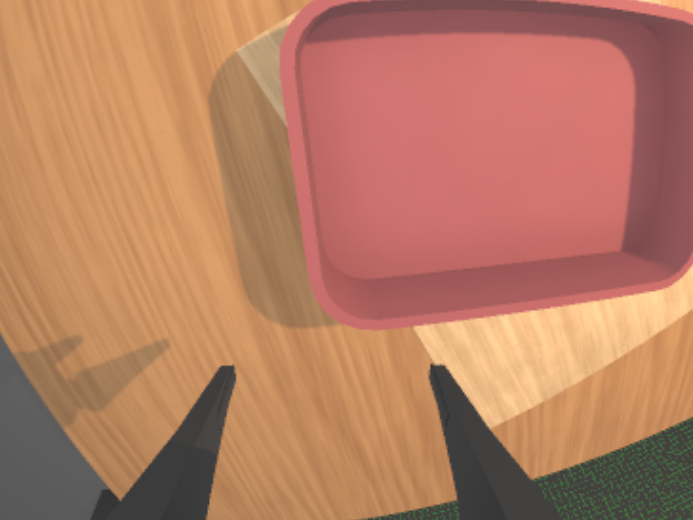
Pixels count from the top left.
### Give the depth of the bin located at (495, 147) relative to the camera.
It's roughly 270 millimetres from the lens.

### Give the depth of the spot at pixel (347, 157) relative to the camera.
It's roughly 270 millimetres from the lens.

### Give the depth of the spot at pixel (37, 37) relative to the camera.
It's roughly 224 millimetres from the lens.

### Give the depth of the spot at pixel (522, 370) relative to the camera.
It's roughly 351 millimetres from the lens.

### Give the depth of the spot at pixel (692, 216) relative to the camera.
It's roughly 248 millimetres from the lens.

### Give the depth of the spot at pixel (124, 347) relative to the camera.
It's roughly 326 millimetres from the lens.

